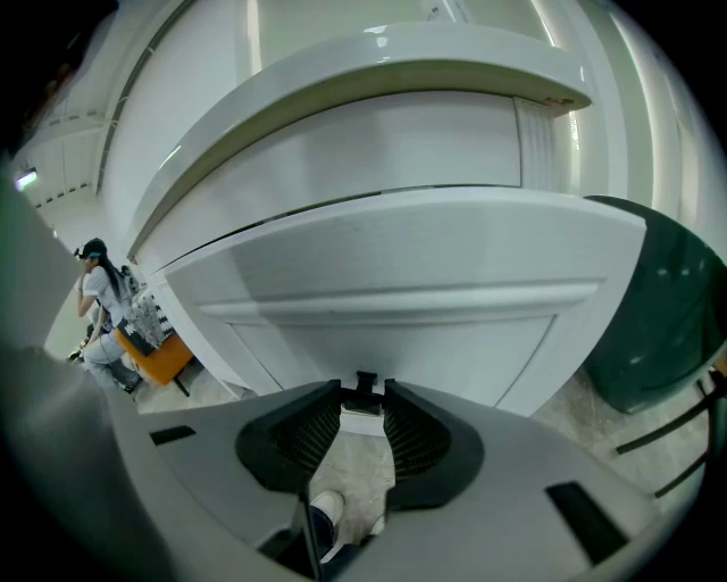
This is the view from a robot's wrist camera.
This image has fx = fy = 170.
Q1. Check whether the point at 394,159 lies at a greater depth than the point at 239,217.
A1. Nope.

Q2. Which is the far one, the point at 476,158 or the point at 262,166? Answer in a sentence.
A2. Depth comparison of the point at 476,158 and the point at 262,166: the farther is the point at 262,166.

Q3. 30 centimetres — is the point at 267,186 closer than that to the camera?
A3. Yep.

